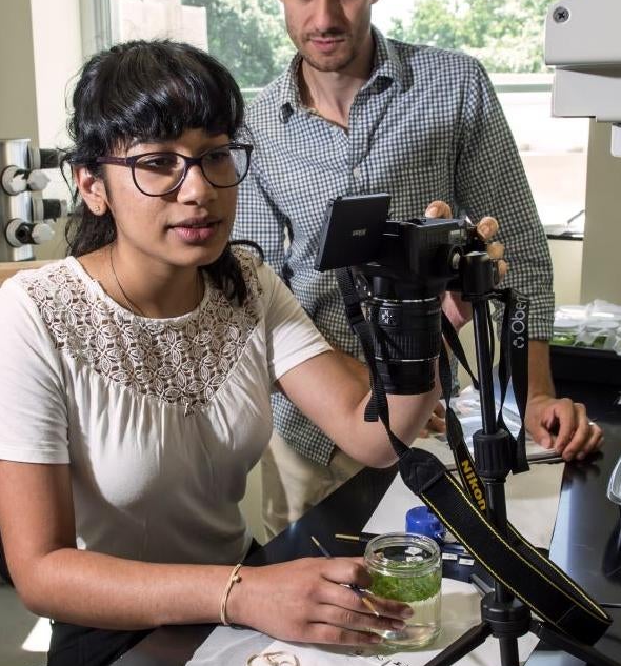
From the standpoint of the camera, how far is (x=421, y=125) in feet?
5.70

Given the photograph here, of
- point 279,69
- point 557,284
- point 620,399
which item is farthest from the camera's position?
point 279,69

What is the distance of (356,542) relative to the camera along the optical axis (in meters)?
1.18

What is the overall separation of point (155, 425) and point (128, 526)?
149 millimetres

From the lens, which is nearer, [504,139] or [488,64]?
[504,139]

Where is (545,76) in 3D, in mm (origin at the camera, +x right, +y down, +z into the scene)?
(698, -762, 2720)

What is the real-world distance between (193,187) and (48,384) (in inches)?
12.4

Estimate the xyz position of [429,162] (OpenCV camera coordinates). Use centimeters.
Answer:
(23, -33, 175)

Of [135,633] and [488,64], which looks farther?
[488,64]

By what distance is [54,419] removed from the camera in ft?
3.85

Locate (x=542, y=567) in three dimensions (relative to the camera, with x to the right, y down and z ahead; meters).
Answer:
(0.22, 0.22, 0.88)

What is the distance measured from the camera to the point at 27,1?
291 centimetres

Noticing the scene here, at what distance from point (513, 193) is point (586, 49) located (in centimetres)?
111

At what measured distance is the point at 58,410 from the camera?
1185mm

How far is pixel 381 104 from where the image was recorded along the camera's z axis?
1748 millimetres

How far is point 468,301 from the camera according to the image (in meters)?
0.90

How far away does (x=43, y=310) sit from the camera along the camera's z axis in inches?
47.9

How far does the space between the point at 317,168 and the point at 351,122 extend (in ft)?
0.36

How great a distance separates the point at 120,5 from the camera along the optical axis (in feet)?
10.4

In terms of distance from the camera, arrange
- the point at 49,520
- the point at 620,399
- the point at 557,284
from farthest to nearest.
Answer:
1. the point at 557,284
2. the point at 620,399
3. the point at 49,520

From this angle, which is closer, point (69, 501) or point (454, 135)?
point (69, 501)

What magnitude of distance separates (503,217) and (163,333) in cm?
81

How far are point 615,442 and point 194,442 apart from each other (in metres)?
0.73
